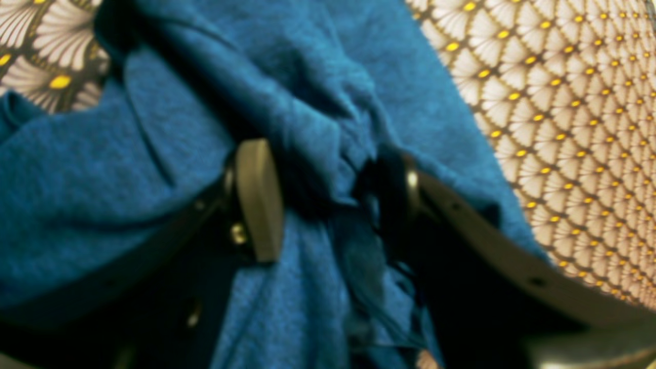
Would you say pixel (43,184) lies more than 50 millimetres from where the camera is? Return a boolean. True
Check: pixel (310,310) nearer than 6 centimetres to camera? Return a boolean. False
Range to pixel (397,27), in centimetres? 11.9 centimetres
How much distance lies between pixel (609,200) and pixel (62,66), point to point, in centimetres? 34.5 centimetres
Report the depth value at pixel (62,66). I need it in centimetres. 10.0 centimetres
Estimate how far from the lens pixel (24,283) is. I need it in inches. 3.3 inches
